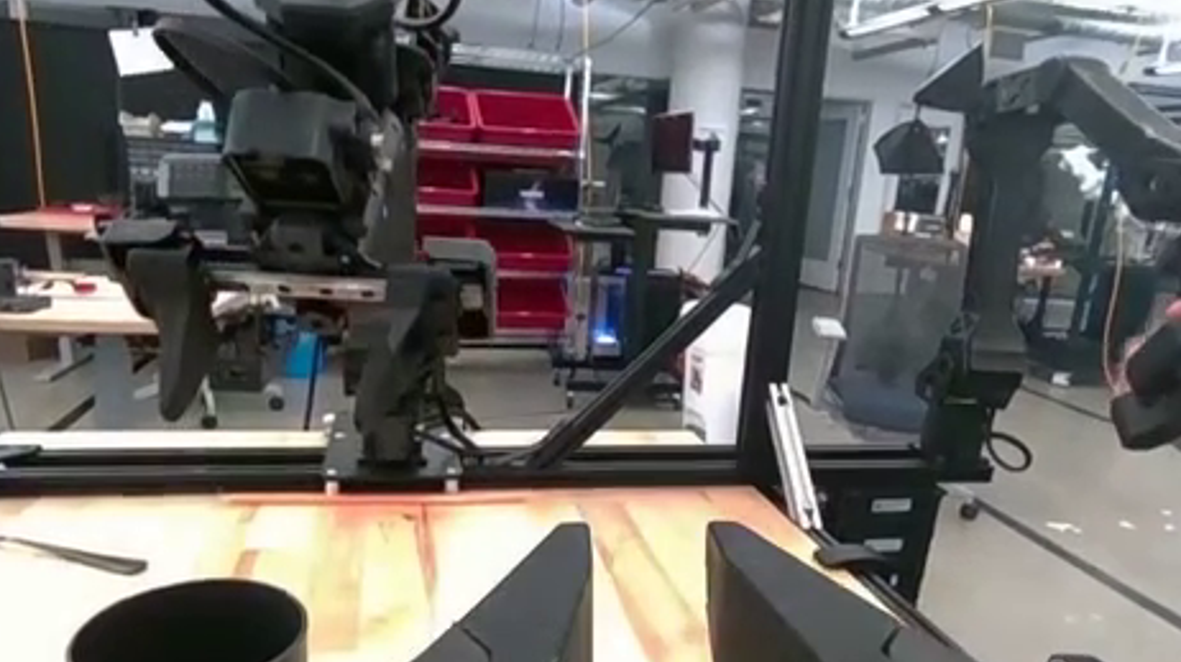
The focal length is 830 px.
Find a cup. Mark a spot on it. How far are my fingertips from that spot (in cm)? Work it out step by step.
Where the fingertips would meet: at (656, 568), depth ≈ 11.0 cm
Cup: at (182, 658), depth ≈ 31.6 cm
Ahead = object depth − fingertip depth = 31.6 − 11.0 = 20.6 cm
Right of the fingertips ≈ -16.2 cm
Down from the fingertips ≈ 7.1 cm
Straight-line distance = √(ahead² + right² + down²) = √(20.6² + (-16.2)² + 7.1²) = 27.2 cm
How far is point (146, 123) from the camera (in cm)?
430.2
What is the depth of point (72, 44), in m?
4.160
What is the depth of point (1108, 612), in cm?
255.5
